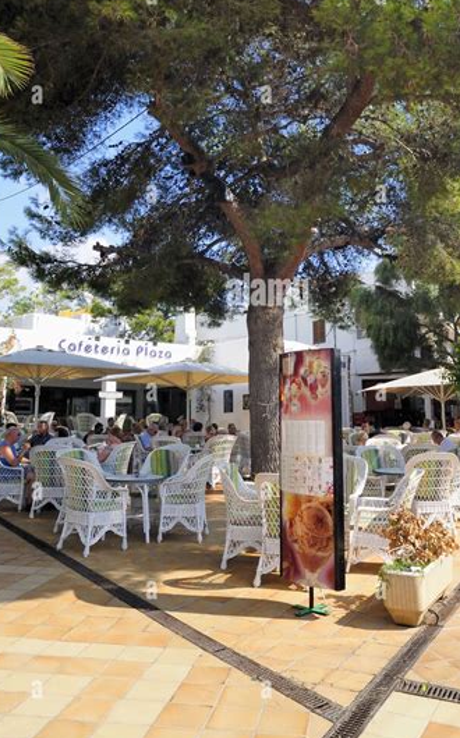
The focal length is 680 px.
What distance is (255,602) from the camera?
5.09m

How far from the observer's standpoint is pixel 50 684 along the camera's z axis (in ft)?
12.0

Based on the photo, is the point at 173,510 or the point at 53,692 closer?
the point at 53,692

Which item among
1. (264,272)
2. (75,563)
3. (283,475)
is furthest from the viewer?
(264,272)

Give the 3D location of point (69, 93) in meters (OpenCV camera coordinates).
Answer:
(-1.92, -3.29, 8.11)

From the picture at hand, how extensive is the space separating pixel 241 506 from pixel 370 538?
1092 millimetres

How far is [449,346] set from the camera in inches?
1004

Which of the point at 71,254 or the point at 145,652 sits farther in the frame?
the point at 71,254

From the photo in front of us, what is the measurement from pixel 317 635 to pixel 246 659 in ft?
1.94

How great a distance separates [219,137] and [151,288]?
2.34 m

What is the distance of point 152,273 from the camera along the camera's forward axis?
31.6ft

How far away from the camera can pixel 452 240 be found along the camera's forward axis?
9376 mm

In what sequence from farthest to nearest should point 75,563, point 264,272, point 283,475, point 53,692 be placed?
point 264,272
point 75,563
point 283,475
point 53,692

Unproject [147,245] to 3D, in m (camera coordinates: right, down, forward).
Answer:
(-1.20, -1.80, 9.95)

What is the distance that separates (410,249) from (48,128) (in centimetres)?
486

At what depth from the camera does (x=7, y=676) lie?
380cm

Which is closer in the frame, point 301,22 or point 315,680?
point 315,680

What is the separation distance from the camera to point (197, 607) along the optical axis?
4.98 metres

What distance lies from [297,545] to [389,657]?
1.04 m

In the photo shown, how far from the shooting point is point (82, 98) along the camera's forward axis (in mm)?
8191

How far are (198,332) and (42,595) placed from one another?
26221mm

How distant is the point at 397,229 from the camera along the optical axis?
9356 millimetres

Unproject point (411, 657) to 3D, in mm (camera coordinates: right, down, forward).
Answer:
(1026, 1621, 3899)
